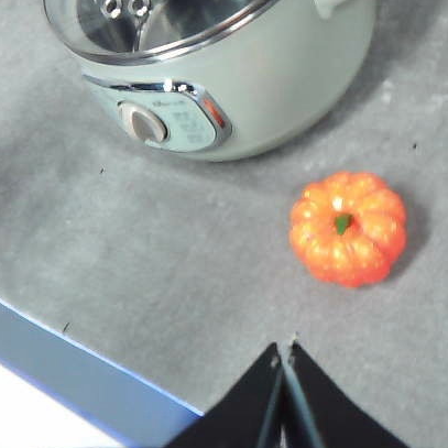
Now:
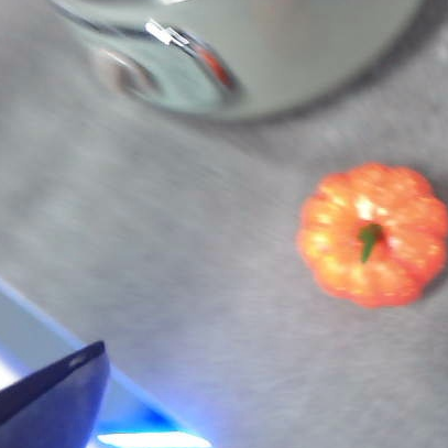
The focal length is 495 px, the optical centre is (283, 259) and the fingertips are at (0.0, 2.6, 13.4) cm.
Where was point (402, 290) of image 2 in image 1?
[373, 260]
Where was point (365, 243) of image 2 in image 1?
[340, 227]
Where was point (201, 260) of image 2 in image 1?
[211, 275]
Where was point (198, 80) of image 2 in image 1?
[200, 122]
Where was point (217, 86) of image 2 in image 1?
[214, 126]
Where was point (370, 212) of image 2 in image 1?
[342, 204]
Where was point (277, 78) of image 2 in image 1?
[264, 118]
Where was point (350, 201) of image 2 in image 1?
[325, 199]
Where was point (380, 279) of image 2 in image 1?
[355, 253]
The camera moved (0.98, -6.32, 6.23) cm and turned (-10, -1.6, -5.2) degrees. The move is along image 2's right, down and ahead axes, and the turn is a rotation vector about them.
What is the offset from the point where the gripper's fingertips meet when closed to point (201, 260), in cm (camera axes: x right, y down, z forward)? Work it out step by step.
Match in image 1: (211, 275)
Lens distortion: small
Corrected for the turn = (211, 275) rotated by (10, 1.6, 5.2) degrees = (227, 182)
Parallax in y = 182 - 260 = -78 px
Pixels from centre = 182 - 259 = -77 px
Depth = (focal length · move down - pixels from centre · move ahead) / parallax = (495 · (-6.32) - (-77) · 6.23) / (-78) = (-3128.4 - (-479.71)) / (-78) = -2648.69 / (-78) = 34.0 cm
Right of the camera = (x - centre x) · depth / focal length = (201 - 283) · 34.0 / 495 = -5.6 cm
Down from the camera = (y - centre y) · depth / focal length = (260 - 259) · 34.0 / 495 = 0.1 cm
From the fingertips = (right, down, depth) - fingertips = (-5.6, 0.1, 34.0) - (0.0, 2.6, 13.4) = (-5.6, -2.5, 20.6) cm
Between the fingers? no
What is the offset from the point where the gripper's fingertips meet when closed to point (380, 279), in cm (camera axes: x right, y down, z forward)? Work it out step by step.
Match in image 1: (355, 253)
Lens distortion: small
Corrected for the turn = (355, 253) rotated by (10, 1.6, 5.2) degrees = (375, 173)
Parallax in y = 173 - 279 = -106 px
Pixels from centre = 173 - 259 = -86 px
Depth = (focal length · move down - pixels from centre · move ahead) / parallax = (495 · (-6.32) - (-86) · 6.23) / (-106) = (-3128.4 - (-535.78)) / (-106) = -2592.62 / (-106) = 24.5 cm
Right of the camera = (x - centre x) · depth / focal length = (380 - 283) · 24.5 / 495 = 4.8 cm
Down from the camera = (y - centre y) · depth / focal length = (279 - 259) · 24.5 / 495 = 1.0 cm
From the fingertips = (right, down, depth) - fingertips = (4.8, 1.0, 24.5) - (0.0, 2.6, 13.4) = (4.8, -1.6, 11.1) cm
Between the fingers? no
